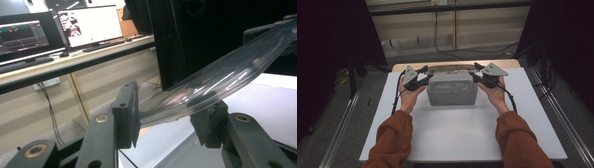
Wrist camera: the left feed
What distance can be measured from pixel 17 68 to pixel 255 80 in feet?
4.972

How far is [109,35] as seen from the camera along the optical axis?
5.502 ft

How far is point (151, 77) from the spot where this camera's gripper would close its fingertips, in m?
1.709

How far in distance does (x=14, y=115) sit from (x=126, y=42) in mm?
1135

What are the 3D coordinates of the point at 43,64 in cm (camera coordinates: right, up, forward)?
(-81.7, 15.5, 117.9)

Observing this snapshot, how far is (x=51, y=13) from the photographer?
1.329 metres

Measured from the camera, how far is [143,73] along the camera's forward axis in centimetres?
173.3

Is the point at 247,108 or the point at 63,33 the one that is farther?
the point at 63,33

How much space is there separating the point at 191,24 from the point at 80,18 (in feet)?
3.480

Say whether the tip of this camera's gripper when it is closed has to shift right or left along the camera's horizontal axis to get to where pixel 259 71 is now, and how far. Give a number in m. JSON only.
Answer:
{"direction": "right", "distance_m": 0.046}

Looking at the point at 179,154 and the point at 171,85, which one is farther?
the point at 171,85

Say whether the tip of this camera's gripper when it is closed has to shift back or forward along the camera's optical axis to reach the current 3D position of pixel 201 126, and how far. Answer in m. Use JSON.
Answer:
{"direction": "back", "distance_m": 0.026}

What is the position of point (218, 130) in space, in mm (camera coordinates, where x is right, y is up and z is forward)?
(38, -24, 80)

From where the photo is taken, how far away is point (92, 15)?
1524 mm

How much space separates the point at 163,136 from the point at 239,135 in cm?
25.2

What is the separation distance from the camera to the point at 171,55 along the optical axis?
143.4 cm

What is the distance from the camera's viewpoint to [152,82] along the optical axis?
2254 mm

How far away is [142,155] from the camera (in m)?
0.267

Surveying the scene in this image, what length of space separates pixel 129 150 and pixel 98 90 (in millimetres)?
1216

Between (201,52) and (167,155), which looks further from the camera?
(201,52)

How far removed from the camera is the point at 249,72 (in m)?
0.076

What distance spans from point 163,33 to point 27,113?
3.992ft

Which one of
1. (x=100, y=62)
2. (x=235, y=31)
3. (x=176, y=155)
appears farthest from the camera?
(x=235, y=31)

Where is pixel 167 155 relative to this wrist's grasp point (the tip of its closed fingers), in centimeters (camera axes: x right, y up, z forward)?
(2.3, -11.8, 15.0)

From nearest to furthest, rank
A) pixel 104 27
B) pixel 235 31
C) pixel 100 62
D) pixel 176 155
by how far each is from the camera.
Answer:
pixel 176 155 → pixel 100 62 → pixel 235 31 → pixel 104 27

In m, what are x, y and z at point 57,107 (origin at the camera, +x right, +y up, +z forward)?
(-0.713, -0.185, 1.181)

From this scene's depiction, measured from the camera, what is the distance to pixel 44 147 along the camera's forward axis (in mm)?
56
